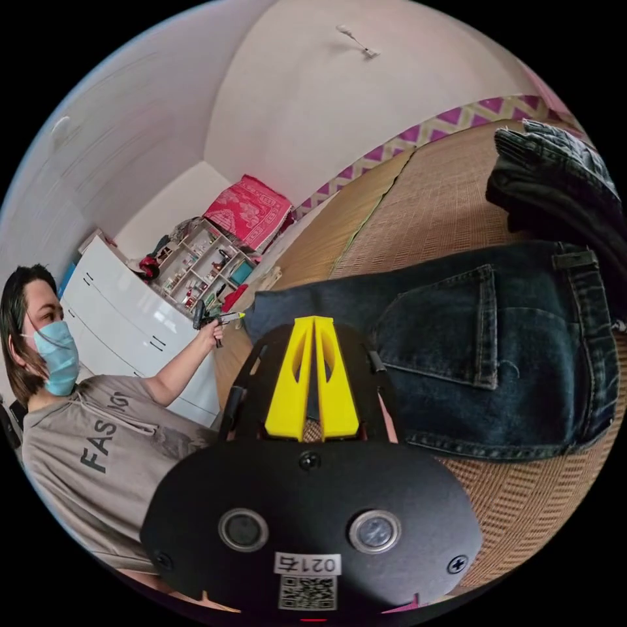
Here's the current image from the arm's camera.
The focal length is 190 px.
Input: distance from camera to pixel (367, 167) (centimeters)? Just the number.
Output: 139.1
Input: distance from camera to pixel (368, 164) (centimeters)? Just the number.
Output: 135.8
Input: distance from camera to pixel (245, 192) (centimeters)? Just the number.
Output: 213.3
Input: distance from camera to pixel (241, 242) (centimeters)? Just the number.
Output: 230.1
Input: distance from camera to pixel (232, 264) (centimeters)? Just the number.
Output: 256.7
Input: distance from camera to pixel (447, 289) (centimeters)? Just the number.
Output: 21.7
